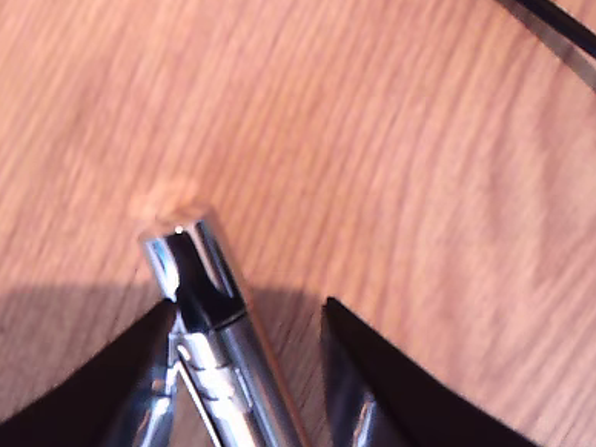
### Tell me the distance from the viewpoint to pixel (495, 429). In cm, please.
9.0 cm

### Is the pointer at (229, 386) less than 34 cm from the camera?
yes

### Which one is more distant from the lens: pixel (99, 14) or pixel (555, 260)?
pixel (555, 260)

